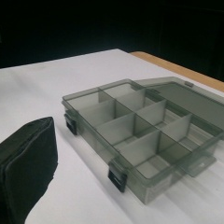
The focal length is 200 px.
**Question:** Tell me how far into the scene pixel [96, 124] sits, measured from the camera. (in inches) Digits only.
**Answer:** 12.3

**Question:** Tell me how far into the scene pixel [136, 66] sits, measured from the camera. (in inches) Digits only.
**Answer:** 21.6

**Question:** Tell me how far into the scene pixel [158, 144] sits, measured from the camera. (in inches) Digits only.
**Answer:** 9.9

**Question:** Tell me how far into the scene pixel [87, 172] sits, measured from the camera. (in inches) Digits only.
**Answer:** 9.5

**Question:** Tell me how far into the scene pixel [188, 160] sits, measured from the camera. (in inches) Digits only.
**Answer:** 8.0

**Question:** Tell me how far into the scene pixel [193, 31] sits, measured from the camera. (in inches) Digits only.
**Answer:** 56.3

